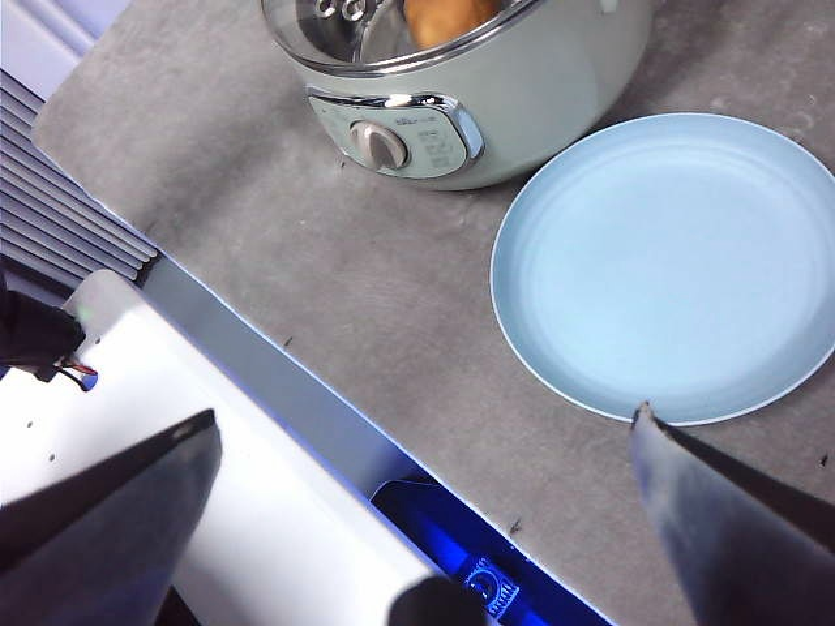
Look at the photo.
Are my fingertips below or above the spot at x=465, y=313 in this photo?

Below.

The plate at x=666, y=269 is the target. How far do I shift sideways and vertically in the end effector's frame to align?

Right 14.5cm, down 3.4cm.

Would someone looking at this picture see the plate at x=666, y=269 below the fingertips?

No.

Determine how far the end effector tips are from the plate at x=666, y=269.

27.3cm.

